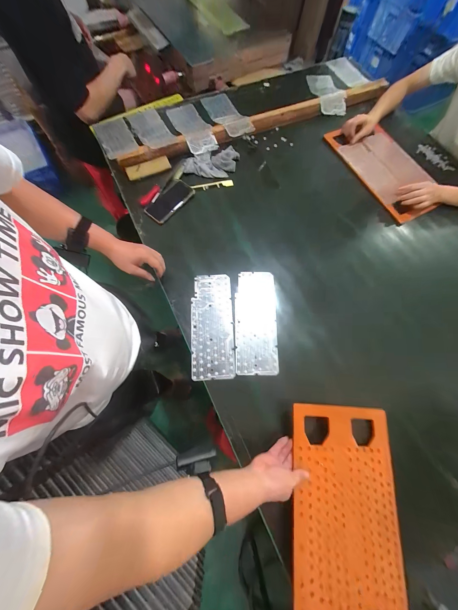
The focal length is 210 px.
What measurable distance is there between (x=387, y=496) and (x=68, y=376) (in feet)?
2.161

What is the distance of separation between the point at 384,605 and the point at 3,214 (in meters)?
0.872

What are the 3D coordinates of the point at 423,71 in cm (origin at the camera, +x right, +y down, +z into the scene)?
(67.6, -81.1, 73.9)

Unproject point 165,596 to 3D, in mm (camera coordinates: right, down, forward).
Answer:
(-138, 636, 464)

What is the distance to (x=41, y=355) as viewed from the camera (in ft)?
0.741

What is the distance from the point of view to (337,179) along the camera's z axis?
2.737ft

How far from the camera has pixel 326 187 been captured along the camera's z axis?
854 mm

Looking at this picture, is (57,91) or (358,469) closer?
(358,469)

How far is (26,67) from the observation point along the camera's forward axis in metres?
0.819

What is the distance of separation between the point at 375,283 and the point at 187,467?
69.3 centimetres

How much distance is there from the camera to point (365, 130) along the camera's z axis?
0.763m

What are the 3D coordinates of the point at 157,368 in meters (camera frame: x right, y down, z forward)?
(-0.400, 0.355, 1.186)

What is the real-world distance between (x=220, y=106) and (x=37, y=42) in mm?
657

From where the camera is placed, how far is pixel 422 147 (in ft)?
2.649

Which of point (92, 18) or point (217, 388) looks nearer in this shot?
point (217, 388)

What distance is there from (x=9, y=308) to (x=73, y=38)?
3.639 feet

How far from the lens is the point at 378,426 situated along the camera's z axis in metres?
0.494

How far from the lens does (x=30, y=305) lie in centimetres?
23.3

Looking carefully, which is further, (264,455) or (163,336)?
(163,336)

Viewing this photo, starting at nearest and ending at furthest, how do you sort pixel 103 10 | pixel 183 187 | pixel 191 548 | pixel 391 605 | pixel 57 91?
pixel 191 548 → pixel 391 605 → pixel 183 187 → pixel 57 91 → pixel 103 10

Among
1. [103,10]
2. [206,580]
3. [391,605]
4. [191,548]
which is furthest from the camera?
[103,10]

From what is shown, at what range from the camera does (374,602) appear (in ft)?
1.303

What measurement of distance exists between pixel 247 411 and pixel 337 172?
92.2 cm
